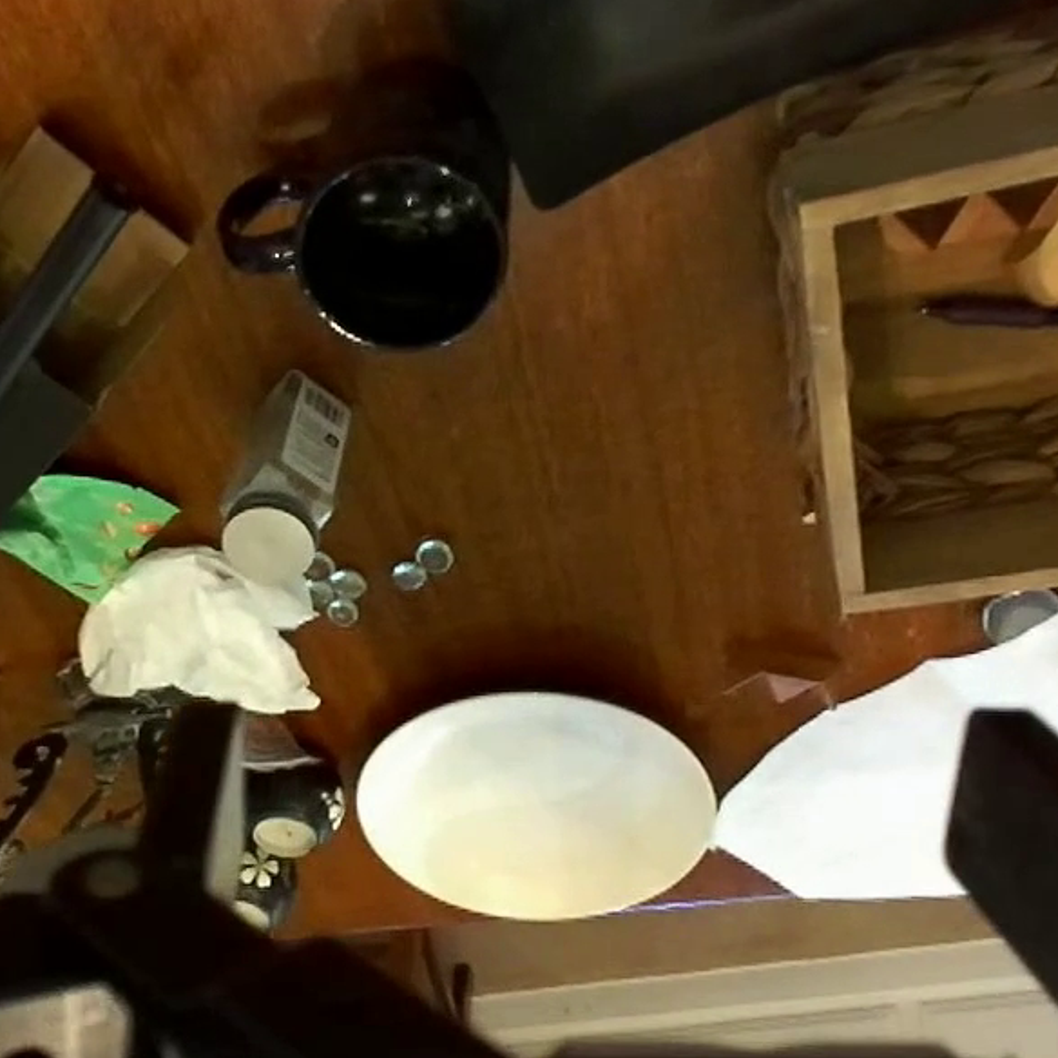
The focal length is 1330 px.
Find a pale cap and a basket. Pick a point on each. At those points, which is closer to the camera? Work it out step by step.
Pale cap: at (269, 548), depth ≈ 59.7 cm
Basket: at (1057, 129), depth ≈ 44.0 cm
Comparison: 44.0 < 59.7
Answer: basket
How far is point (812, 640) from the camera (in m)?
0.740
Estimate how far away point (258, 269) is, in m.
0.534
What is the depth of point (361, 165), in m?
0.487
